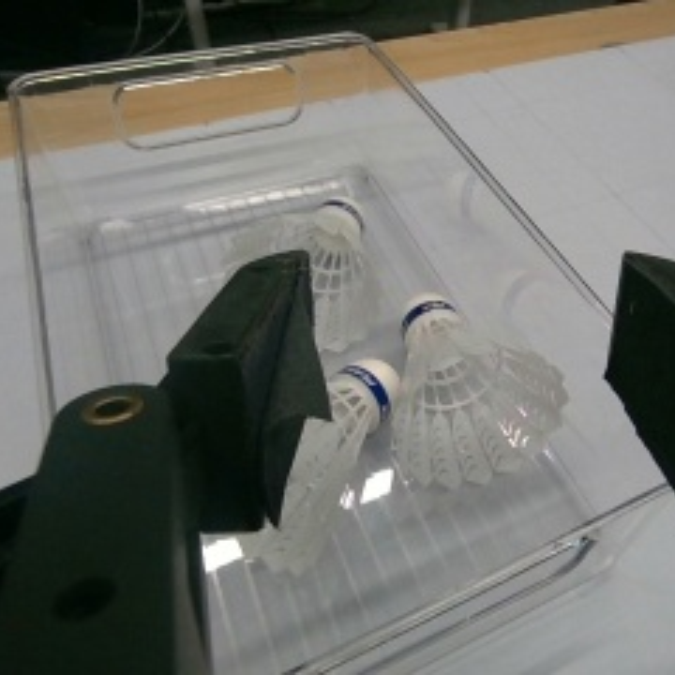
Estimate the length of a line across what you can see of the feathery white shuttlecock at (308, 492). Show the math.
True size ≈ 8.0 cm
Edges: (268, 566), (381, 362)
Apparent size = √((381 − 268)² + (566 − 362)²) = 233 px
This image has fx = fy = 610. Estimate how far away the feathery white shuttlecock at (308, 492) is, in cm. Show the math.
Distance = focal length × true size ÷ apparent size = 610 × 8.0 ÷ 233 = 20.9 cm
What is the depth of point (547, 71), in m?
0.44
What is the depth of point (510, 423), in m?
0.23
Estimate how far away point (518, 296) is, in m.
0.30
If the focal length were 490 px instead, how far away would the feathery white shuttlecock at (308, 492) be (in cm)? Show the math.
Distance = focal length × true size ÷ apparent size = 490 × 8.0 ÷ 233 = 16.8 cm
